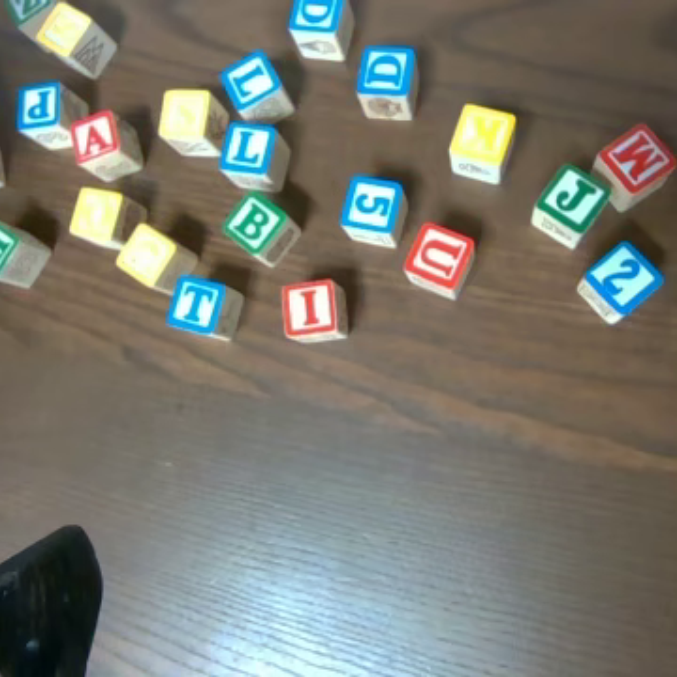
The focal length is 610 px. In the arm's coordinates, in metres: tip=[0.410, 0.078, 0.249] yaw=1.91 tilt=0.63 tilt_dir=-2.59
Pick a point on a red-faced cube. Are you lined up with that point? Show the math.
Red-faced cube: at (439, 262)
Going straight down, the gripper lands at: (454, 479)
Offset right in the picture ≈ -0.005 m
Offset up in the picture ≈ 0.115 m
Picture right, in the arm's axes = (cos(yaw), sin(yaw)) = (cos(1.91), sin(1.91)) = (-0.333, 0.943)
Picture up, in the arm's axes = (-sin(yaw), cos(yaw)) = (-0.943, -0.333)
Move = offset right * picture right + offset up * picture up = -0.005 * (-0.333, 0.943) + 0.115 * (-0.943, -0.333) = (-0.107, -0.043) m
New position = tip + move = (0.410, 0.078) + (-0.107, -0.043) = (0.303, 0.035) m
Distance to move = sqrt((-0.107)^2 + (-0.043)^2) = 0.115 m
Lined up (within 0.02 m)? 0.115 >= 0.02, so no
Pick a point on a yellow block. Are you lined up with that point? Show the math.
Yellow block: at (486, 130)
Going straight down, the gripper lands at: (454, 479)
Offset right in the picture ≈ 0.022 m
Offset up in the picture ≈ 0.188 m
Picture right, in the arm's axes = (cos(yaw), sin(yaw)) = (cos(1.91), sin(1.91)) = (-0.333, 0.943)
Picture up, in the arm's axes = (-sin(yaw), cos(yaw)) = (-0.943, -0.333)
Move = offset right * picture right + offset up * picture up = 0.022 * (-0.333, 0.943) + 0.188 * (-0.943, -0.333) = (-0.185, -0.042) m
New position = tip + move = (0.410, 0.078) + (-0.185, -0.042) = (0.225, 0.036) m
Distance to move = sqrt((-0.185)^2 + (-0.042)^2) = 0.190 m
Lined up (within 0.02 m)? 0.190 >= 0.02, so no
